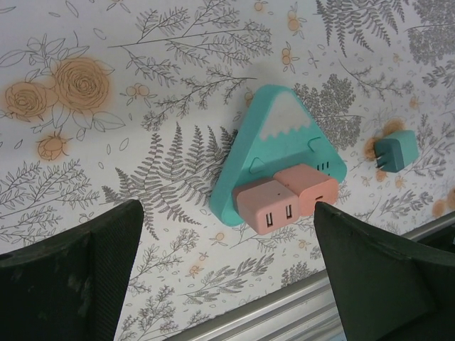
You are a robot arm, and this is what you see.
1. What is the current distance between the fingertips and the teal plug (cm)?
28.3
2. Along the approach axis only, how far from the fingertips to the pink block at (267, 206) (cm)?
3.5
3. Is the target, the pink block at (267, 206), left or right of where the fingers are?
right
